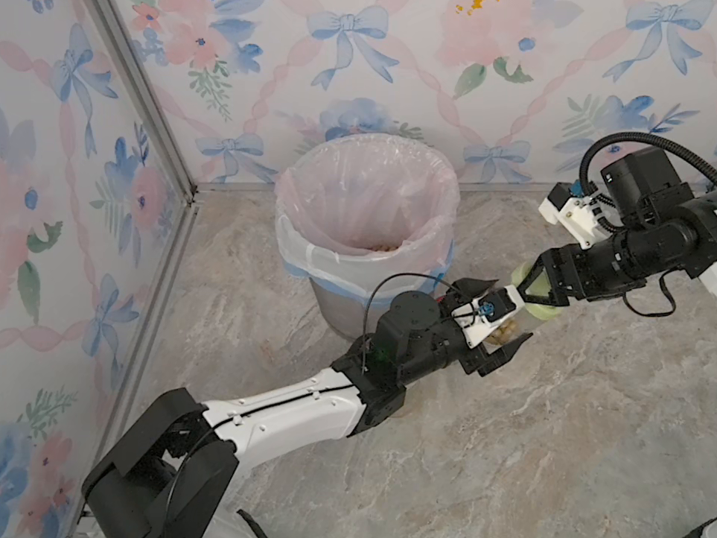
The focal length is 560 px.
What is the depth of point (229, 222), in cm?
117.7
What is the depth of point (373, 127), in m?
1.15
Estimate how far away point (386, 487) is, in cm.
84.0
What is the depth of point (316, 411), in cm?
55.3
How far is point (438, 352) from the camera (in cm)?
68.7
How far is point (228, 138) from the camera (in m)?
1.18
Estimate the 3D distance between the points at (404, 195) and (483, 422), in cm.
39.7
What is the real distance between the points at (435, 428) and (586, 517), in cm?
25.5
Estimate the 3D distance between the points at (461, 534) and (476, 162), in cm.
73.6
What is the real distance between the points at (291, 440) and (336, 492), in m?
0.36
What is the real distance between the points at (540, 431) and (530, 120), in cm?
60.6
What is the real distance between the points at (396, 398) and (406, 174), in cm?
40.5
